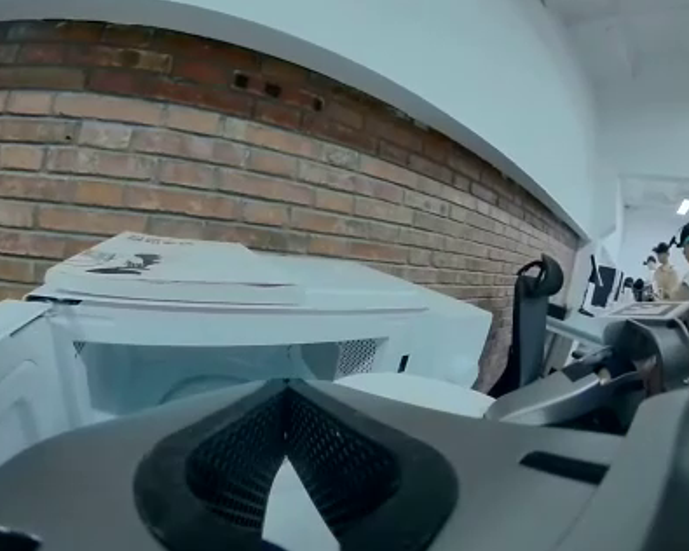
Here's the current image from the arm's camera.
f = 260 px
At what distance from the camera does the surface at <152, 196> appear? In mm, please. Digits only.

415

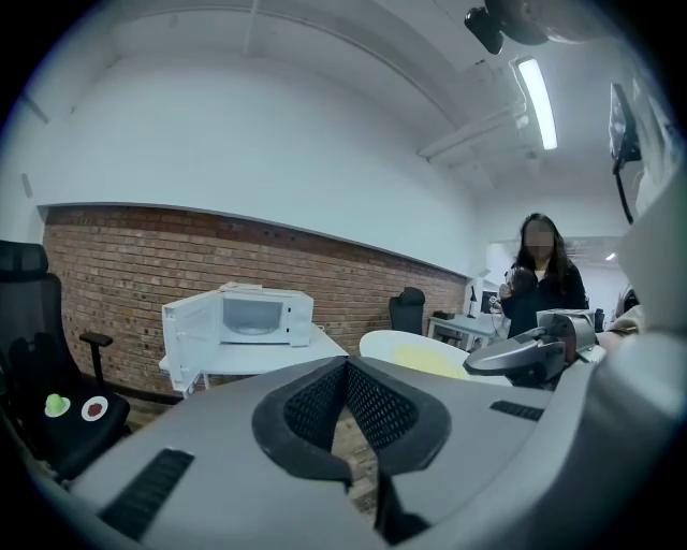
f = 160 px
At what distance from the camera does the surface at <333, 214> appear? In mm, please. Digits only.

1123

